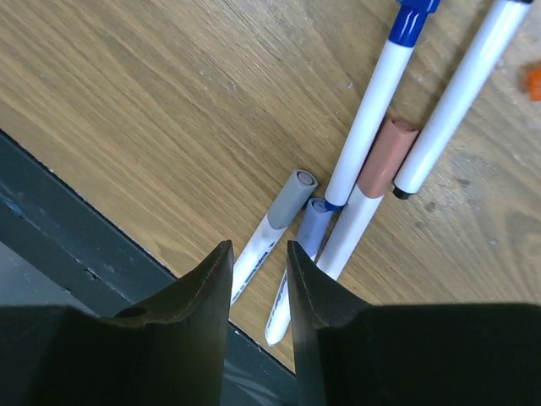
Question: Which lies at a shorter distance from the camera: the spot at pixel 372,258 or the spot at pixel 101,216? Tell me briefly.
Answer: Looks like the spot at pixel 372,258.

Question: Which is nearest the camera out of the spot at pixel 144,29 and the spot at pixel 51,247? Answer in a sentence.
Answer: That would be the spot at pixel 144,29.

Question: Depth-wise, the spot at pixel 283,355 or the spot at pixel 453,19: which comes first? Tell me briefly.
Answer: the spot at pixel 453,19

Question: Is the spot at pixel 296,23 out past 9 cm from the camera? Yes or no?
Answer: Yes

